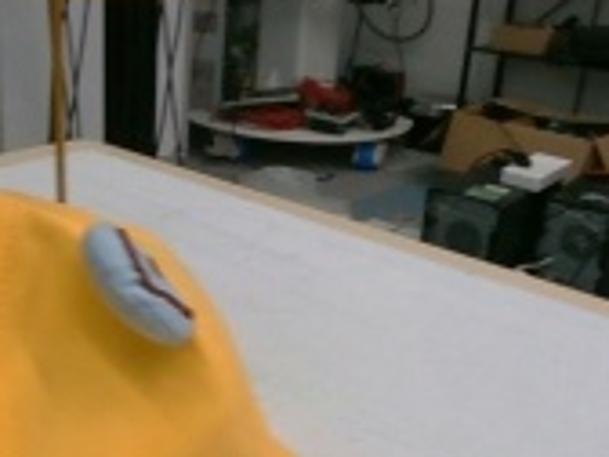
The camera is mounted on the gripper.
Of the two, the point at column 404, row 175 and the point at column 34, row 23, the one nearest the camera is the point at column 34, row 23.
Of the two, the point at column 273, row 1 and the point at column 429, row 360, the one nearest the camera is the point at column 429, row 360.
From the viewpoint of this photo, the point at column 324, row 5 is 3.1 meters away.
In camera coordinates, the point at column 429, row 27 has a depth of 3.5 meters.
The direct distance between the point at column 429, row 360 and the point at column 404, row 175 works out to 2.7 meters.
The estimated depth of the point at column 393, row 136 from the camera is 3.1 meters.
